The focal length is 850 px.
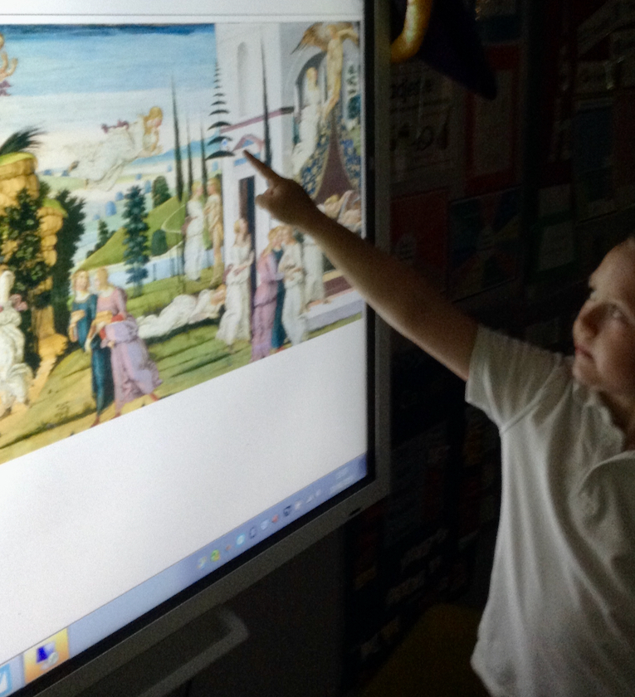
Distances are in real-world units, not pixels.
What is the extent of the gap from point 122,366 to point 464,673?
98 centimetres

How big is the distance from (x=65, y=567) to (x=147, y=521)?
91mm

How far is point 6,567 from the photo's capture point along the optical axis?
70 cm

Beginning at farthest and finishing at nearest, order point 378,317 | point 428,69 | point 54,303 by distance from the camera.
point 428,69 → point 378,317 → point 54,303

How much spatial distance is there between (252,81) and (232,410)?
13.1 inches

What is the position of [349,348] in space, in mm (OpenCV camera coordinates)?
(38, -1, 1034)

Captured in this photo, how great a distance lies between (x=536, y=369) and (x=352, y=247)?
0.26m

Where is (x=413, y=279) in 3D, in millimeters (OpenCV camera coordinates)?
(107, -77, 946)

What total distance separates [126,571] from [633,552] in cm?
52

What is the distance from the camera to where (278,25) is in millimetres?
846

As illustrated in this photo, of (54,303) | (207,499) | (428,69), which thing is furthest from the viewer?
(428,69)

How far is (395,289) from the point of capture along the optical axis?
932 mm

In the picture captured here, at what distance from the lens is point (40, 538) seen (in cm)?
72

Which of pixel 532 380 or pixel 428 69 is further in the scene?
pixel 428 69

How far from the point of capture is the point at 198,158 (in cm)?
79

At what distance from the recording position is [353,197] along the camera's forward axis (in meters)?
1.00

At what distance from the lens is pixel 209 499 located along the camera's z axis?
88cm

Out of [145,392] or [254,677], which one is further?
[254,677]

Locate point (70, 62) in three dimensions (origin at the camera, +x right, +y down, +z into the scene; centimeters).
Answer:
(-20, -23, 67)

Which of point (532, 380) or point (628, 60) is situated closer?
point (532, 380)

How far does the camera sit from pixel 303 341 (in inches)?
37.9

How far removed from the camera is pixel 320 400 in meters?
1.01

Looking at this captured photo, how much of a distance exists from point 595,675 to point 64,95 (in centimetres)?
81
